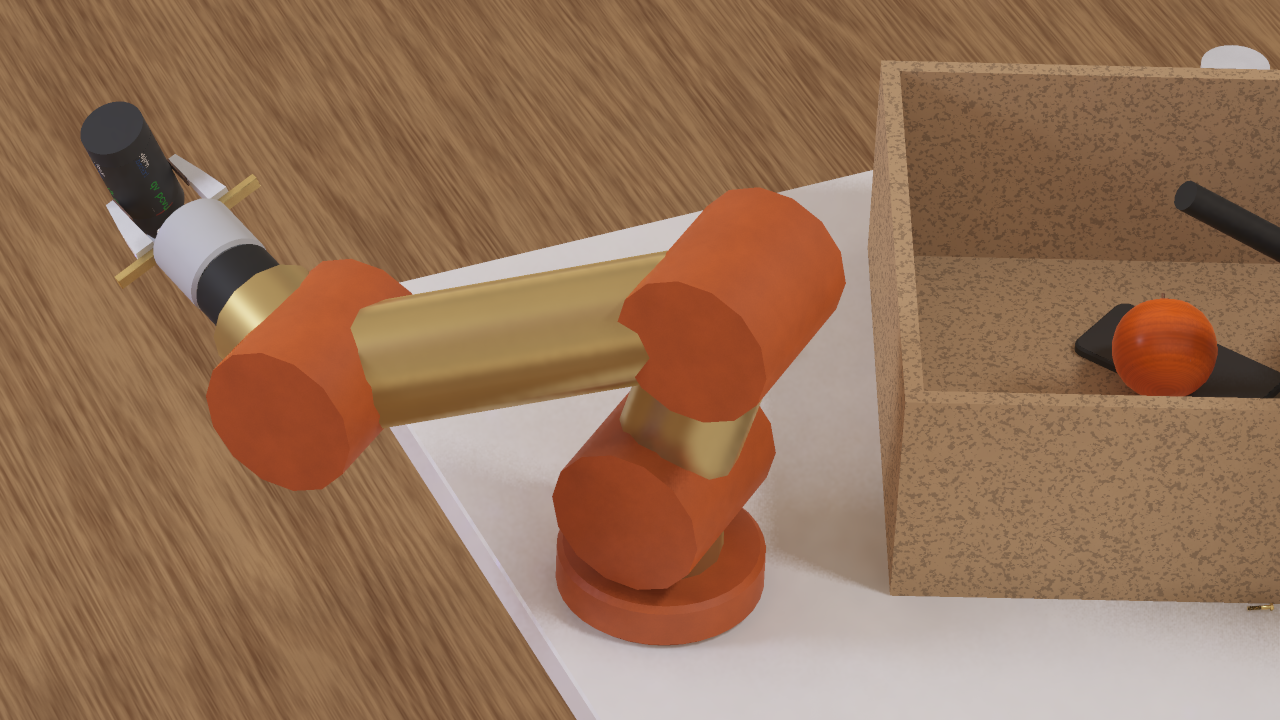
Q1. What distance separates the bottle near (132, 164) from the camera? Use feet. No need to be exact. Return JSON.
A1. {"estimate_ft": 13}

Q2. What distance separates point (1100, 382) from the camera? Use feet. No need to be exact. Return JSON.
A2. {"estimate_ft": 13}

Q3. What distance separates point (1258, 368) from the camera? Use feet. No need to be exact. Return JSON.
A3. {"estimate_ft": 13}

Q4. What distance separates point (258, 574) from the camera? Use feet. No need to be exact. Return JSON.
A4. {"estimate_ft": 16}

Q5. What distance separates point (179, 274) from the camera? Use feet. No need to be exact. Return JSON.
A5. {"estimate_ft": 12}

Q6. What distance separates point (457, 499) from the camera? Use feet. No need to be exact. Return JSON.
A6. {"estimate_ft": 13}

